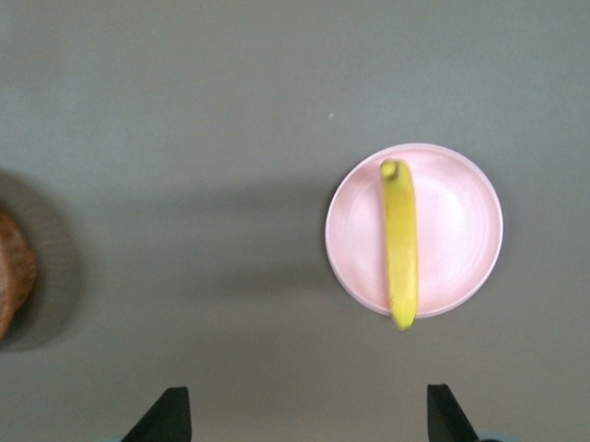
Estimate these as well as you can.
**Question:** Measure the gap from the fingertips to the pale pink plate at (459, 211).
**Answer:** 13.5in.

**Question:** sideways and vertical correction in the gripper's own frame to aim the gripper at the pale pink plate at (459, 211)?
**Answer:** Right 6.0in, then up 2.5in.

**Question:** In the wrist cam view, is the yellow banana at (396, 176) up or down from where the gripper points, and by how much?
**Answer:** Up 3.9in.

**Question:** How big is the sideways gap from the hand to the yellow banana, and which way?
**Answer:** Right 2.8in.

